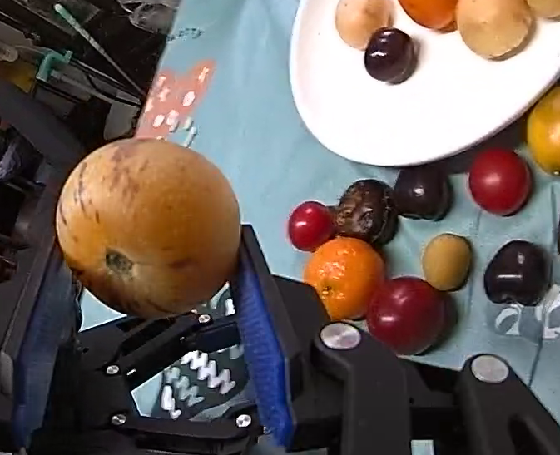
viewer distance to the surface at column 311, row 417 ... 7.5 centimetres
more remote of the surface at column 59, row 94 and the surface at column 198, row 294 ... the surface at column 59, row 94
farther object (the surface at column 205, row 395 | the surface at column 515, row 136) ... the surface at column 205, row 395
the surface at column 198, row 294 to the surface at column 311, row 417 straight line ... 4.4 centimetres
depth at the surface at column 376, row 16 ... 32.1 centimetres
